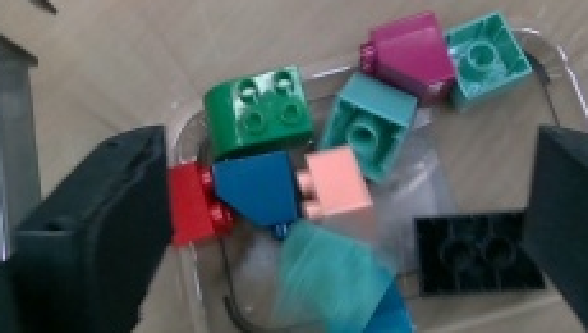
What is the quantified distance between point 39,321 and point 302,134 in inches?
7.10

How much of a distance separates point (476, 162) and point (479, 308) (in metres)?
0.065

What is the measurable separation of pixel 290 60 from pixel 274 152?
57mm

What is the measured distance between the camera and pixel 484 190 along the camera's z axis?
25.3 centimetres

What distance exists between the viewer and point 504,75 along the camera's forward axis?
242mm

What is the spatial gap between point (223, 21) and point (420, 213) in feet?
0.396

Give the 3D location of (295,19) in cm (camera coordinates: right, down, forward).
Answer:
(0.1, -6.9, 25.9)

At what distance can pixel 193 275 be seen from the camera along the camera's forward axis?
254mm

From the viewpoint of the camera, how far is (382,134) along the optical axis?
24.2 centimetres

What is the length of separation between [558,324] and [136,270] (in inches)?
8.45

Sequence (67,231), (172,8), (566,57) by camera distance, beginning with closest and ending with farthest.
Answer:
(67,231) < (172,8) < (566,57)

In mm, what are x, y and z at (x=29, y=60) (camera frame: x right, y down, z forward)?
(-78, -32, 164)

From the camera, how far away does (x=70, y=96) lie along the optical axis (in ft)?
0.604

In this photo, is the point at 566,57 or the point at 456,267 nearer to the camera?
the point at 456,267

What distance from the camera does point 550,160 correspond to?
0.302 ft

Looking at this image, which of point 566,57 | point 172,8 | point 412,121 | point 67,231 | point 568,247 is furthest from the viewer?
point 566,57

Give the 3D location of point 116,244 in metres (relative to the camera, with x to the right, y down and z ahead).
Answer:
(-0.024, 0.010, 0.075)

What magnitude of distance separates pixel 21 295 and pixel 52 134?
11.1 cm

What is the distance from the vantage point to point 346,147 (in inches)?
9.39

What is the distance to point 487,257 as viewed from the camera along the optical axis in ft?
0.718

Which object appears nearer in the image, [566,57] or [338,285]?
[338,285]

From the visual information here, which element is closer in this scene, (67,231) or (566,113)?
(67,231)

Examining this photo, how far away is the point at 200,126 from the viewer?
268 mm
